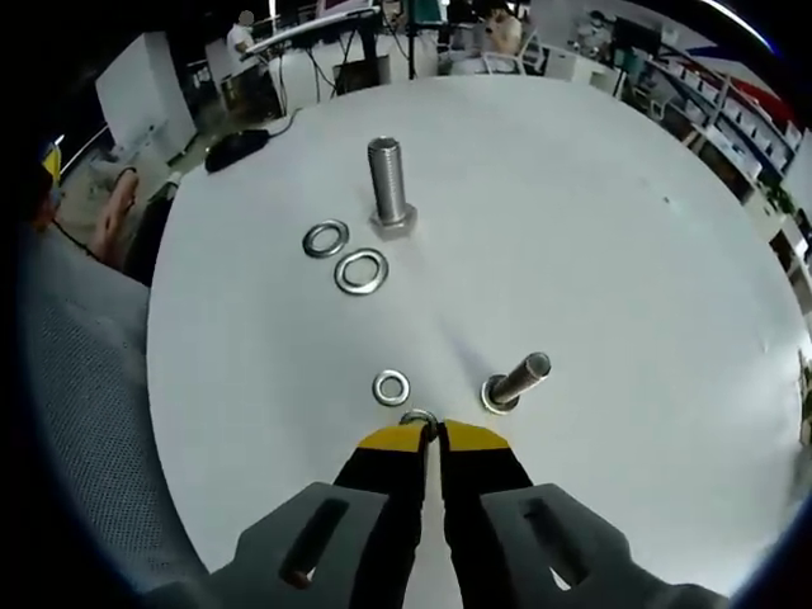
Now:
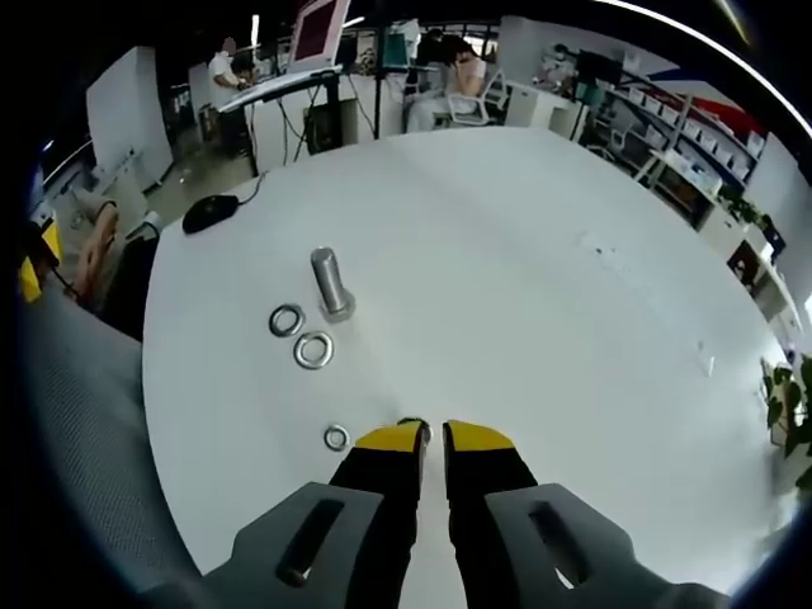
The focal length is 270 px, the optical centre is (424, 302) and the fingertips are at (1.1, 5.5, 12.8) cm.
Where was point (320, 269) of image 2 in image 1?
[378, 162]
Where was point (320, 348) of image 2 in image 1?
[370, 268]
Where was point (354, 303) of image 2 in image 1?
[415, 216]
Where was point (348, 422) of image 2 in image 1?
[407, 366]
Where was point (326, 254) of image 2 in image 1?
[389, 144]
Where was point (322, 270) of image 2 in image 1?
[382, 164]
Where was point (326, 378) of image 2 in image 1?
[377, 306]
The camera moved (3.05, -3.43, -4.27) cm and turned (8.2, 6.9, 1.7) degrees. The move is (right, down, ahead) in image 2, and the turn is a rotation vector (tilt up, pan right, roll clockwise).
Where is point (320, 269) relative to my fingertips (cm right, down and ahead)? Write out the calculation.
Match in image 1: (378, 162)
Lens distortion: too large to triangulate
Depth by eye ≈ 18.6 cm
Right of the camera ≈ -7.6 cm
Down from the camera ≈ -2.4 cm
Offset = (right, down, depth) - fingertips = (-7.6, -2.4, 18.6) - (1.1, 5.5, 12.8) = (-8.7, -7.9, 5.8) cm
Between the fingers? no
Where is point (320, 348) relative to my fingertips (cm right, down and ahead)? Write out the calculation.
Match in image 1: (370, 268)
Lens distortion: too large to triangulate
Depth by eye ≈ 21.0 cm
Right of the camera ≈ -8.6 cm
Down from the camera ≈ 3.8 cm
Offset = (right, down, depth) - fingertips = (-8.6, 3.8, 21.0) - (1.1, 5.5, 12.8) = (-9.7, -1.7, 8.2) cm
Between the fingers? no
